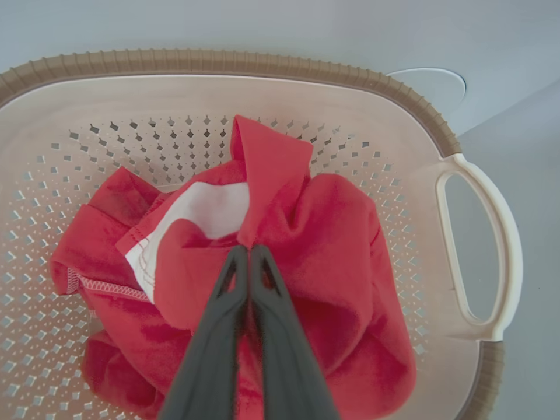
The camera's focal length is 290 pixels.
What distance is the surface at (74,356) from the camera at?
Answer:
The surface at (74,356) sits about 16.9 centimeters away.
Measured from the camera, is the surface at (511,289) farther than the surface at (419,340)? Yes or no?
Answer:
no
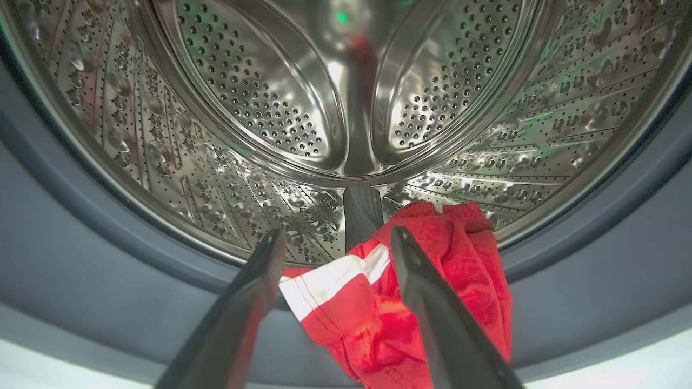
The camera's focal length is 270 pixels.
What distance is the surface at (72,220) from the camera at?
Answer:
The surface at (72,220) sits about 15.0 centimeters away.
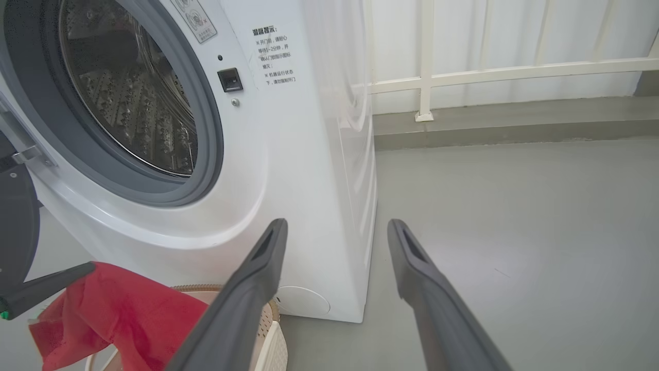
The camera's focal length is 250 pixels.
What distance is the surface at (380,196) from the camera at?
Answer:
The surface at (380,196) sits about 76.9 centimeters away.
